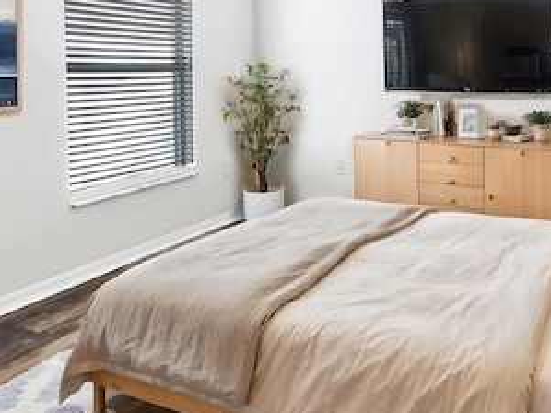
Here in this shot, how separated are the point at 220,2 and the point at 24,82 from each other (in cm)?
188

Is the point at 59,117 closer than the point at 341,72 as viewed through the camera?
Yes

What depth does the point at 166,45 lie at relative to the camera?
463cm

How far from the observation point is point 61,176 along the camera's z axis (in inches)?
155

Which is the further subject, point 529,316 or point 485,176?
point 485,176

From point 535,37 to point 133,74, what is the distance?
2.87 meters

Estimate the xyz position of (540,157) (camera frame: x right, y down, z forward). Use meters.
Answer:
(1.77, -0.32, 3.76)

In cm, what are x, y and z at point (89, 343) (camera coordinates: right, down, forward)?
(-65, 49, 238)

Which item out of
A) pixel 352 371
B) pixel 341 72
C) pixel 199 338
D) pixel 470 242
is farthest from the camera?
pixel 341 72

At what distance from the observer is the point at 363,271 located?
2.33 metres

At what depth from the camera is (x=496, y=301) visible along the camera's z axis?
6.27 ft

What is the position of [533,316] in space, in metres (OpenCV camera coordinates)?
(0.80, 0.34, 1.77)

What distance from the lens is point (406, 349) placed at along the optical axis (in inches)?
67.4

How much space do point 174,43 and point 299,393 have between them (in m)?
3.46

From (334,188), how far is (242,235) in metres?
2.47

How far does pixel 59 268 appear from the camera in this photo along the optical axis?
4000 millimetres

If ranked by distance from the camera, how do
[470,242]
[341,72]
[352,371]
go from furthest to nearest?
[341,72] > [470,242] > [352,371]

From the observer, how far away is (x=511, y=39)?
4083mm

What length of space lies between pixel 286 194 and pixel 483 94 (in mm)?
1979

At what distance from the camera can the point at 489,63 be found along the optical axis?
419 centimetres

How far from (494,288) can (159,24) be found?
3.41 m

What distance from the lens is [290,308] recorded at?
2036mm

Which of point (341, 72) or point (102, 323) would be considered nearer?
point (102, 323)
